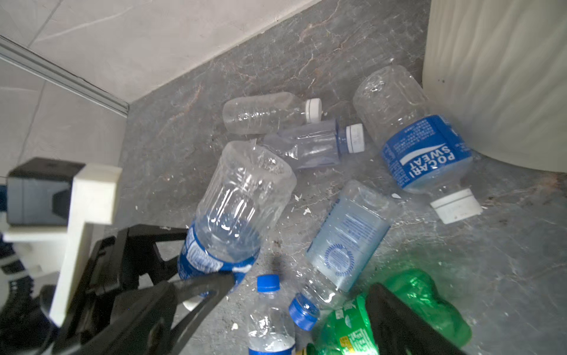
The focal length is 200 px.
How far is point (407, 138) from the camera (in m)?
0.189
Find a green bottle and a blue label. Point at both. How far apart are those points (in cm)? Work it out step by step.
Green bottle: pixel (345, 337), depth ≈ 18.3 cm
Blue label: pixel (426, 147), depth ≈ 17.9 cm
Offset in the image plane ≈ 17.8 cm
Depth offset = 18.3 - 17.9 = 0.4 cm
Straight-line distance = √(offset in the image plane² + depth offset²) = √(17.8² + 0.4²) = 17.8 cm
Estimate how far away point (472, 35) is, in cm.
12.8
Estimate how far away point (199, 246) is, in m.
0.157
